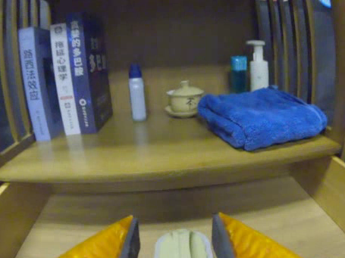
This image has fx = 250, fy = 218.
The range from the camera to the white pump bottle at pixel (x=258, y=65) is 21 in.
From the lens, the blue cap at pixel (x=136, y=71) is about 20 in away.
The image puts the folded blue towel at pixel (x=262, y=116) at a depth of 13 in.
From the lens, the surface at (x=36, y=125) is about 17 in away.
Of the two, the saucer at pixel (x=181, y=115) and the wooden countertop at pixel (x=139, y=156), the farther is the saucer.
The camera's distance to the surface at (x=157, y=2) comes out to 21 in.
